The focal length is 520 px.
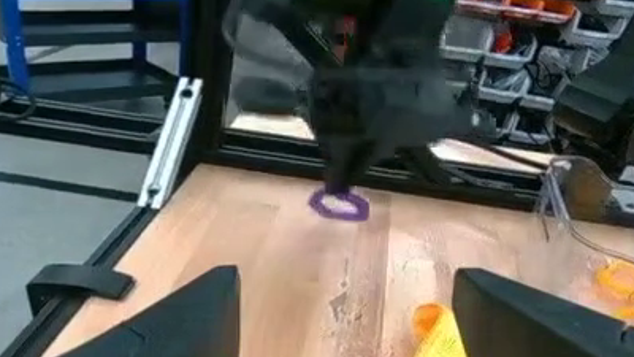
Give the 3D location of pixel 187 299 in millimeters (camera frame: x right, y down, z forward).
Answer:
(-21, 20, 82)

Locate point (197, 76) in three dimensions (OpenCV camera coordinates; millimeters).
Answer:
(-104, -87, 446)

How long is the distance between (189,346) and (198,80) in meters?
0.40

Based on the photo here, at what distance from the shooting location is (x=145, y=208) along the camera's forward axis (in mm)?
425

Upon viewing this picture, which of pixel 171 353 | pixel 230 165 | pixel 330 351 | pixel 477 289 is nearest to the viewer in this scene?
pixel 171 353

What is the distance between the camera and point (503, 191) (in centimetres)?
51.7

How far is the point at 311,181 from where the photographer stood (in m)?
0.51

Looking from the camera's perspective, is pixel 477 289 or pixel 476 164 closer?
pixel 477 289

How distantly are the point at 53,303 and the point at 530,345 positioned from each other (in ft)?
1.06

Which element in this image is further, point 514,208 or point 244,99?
point 514,208

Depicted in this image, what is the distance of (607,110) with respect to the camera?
0.47 meters

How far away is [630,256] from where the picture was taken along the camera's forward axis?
477mm

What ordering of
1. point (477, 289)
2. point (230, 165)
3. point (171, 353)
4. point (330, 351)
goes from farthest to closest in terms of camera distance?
1. point (230, 165)
2. point (330, 351)
3. point (477, 289)
4. point (171, 353)

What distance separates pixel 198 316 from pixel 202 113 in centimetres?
41.2

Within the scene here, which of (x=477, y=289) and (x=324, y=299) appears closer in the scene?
(x=477, y=289)

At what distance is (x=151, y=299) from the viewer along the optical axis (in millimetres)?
340

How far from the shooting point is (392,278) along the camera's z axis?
1.312 feet

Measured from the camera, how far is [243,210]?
17.78 inches

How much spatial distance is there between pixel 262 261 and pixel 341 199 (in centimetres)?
12.6

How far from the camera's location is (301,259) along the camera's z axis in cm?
40.5

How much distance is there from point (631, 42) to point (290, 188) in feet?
1.09

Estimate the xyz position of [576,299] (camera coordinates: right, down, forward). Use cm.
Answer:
(20.4, 9.6, 41.0)

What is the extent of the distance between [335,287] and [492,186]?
8.86 inches
